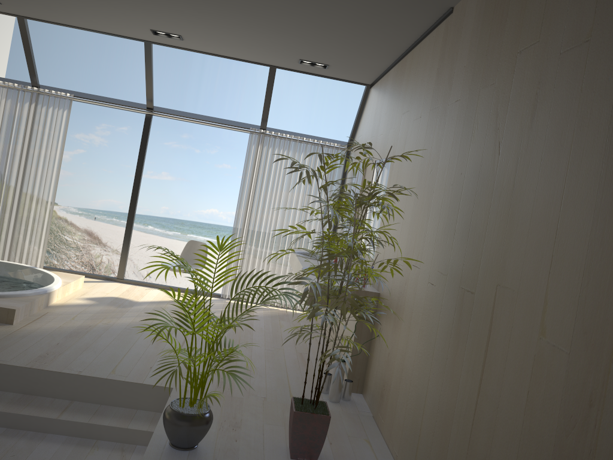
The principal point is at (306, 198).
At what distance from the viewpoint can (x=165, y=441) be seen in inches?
109

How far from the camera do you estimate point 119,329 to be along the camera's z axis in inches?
178

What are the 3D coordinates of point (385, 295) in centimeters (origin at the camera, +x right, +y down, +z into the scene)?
(57, 70, 383)

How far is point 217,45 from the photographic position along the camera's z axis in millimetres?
5379

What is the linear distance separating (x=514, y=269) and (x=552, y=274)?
10.4 inches

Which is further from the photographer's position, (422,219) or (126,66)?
(126,66)

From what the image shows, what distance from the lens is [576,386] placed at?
5.15 ft

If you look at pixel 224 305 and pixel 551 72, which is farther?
pixel 224 305

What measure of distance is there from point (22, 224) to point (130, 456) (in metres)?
4.01

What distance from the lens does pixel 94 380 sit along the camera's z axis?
3436 mm

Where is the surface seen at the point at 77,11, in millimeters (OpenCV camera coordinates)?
(-2182, -1776, 5050)

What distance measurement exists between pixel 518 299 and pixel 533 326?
15 centimetres

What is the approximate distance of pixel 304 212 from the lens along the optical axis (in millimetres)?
6475

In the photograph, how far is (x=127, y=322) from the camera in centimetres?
477

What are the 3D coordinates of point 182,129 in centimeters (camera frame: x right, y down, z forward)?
(-382, -212, 1640)

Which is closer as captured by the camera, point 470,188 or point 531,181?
point 531,181

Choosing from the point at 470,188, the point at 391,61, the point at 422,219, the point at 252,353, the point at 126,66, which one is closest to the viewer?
the point at 470,188

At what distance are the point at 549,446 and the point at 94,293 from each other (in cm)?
499

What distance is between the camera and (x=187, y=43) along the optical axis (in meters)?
5.52

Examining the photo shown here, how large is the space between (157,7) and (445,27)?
2442 mm

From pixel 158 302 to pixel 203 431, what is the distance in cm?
322

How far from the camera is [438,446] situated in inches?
97.0

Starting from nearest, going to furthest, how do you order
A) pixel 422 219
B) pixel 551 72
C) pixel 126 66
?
pixel 551 72 < pixel 422 219 < pixel 126 66
